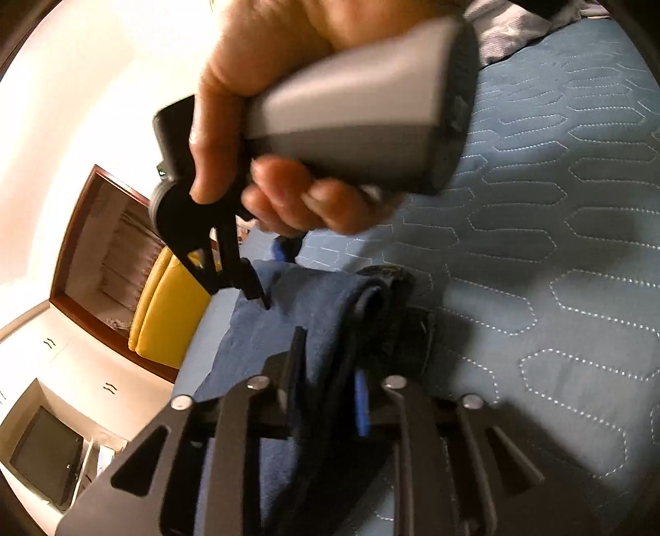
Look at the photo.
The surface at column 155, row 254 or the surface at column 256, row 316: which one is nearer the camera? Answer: the surface at column 256, row 316
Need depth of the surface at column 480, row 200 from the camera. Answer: about 4.6 inches
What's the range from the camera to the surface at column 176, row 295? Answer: about 55.5 inches
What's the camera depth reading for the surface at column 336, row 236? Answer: about 10.2 inches
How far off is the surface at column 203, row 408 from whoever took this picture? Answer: about 2.7 inches
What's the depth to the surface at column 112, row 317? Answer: about 90.8 inches
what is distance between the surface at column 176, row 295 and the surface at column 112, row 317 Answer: about 79.3 inches
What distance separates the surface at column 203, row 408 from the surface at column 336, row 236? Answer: about 8.4 inches
